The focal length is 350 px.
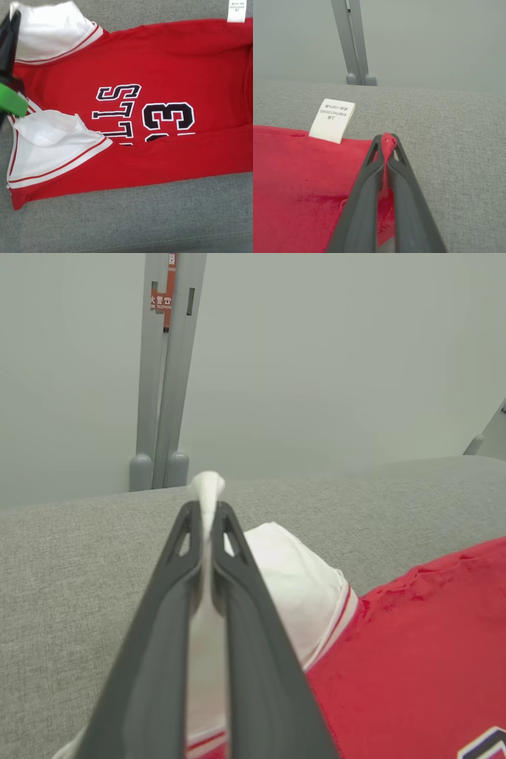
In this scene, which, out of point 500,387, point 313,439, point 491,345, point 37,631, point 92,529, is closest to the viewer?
point 37,631

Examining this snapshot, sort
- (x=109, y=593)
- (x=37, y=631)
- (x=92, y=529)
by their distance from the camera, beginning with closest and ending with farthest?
(x=37, y=631) < (x=109, y=593) < (x=92, y=529)

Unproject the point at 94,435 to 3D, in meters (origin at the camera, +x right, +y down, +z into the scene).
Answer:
(-0.249, -0.111, 0.505)

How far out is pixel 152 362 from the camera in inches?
18.98

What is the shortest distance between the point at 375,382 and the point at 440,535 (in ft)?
1.634

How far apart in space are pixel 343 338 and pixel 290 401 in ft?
0.450

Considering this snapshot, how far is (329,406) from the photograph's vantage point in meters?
0.720

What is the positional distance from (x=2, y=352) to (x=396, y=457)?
903 mm

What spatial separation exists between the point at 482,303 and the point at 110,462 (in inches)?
32.00

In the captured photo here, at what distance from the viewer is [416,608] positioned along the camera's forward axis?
0.244 meters

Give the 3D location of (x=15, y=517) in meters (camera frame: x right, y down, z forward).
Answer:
(-0.177, 0.009, 0.231)

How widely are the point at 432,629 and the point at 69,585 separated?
22.5cm

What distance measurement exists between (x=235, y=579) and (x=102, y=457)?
529mm

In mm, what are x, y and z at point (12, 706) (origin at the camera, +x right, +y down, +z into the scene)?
(-105, 90, 136)

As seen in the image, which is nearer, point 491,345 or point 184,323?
point 184,323

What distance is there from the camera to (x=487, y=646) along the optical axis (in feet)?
0.774

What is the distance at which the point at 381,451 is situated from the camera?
0.910 metres

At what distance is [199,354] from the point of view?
51.1 cm

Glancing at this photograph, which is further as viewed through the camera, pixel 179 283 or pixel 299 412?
pixel 299 412

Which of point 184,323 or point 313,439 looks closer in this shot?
point 184,323

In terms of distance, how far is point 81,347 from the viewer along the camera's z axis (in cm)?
41.8

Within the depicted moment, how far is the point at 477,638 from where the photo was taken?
0.780 feet

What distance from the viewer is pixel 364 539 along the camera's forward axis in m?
0.304
